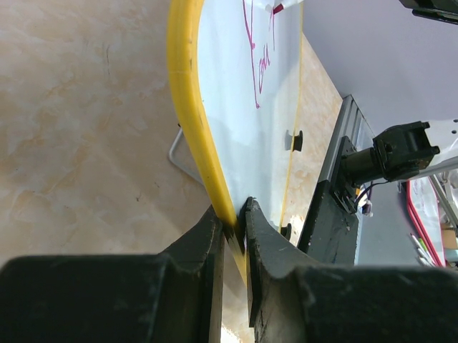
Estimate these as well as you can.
* **hand lateral shift for the whiteboard near <248, 46> (mm; use signs: + is right):** 6
* **the whiteboard near <248, 46> camera range (mm):** 121
